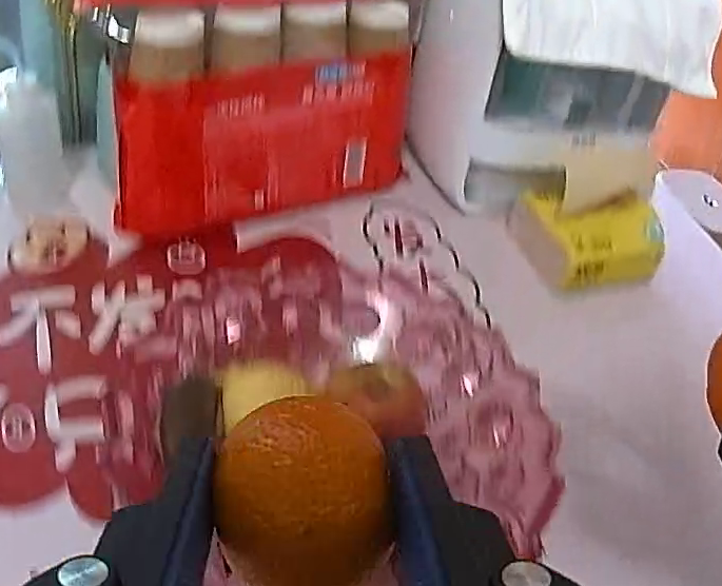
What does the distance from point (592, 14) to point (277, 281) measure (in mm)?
356

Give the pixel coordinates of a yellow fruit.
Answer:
(261,389)

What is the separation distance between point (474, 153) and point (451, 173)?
0.044 meters

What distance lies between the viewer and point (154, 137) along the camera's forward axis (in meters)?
0.478

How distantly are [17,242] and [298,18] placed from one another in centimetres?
31.7

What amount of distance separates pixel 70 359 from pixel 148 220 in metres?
0.146

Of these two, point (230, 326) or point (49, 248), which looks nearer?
point (230, 326)

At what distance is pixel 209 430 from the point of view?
1.181 feet

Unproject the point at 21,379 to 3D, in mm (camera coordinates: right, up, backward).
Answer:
(-245, -64, -422)

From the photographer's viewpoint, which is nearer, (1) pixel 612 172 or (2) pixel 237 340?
(2) pixel 237 340

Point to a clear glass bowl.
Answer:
[467, 378]

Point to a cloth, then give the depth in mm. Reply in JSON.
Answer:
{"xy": [562, 52], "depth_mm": 502}

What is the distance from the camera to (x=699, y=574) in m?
0.400

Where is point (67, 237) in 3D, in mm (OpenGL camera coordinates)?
(-261, 50, -537)

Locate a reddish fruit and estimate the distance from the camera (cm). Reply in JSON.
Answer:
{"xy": [383, 394], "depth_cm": 39.8}

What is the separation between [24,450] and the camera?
38.3 cm

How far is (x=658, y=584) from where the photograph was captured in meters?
0.392

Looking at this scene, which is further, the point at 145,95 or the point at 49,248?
the point at 49,248

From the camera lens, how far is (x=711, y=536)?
1.394 ft

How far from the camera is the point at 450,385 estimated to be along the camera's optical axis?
1.462 ft

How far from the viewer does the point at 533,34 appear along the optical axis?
0.487m
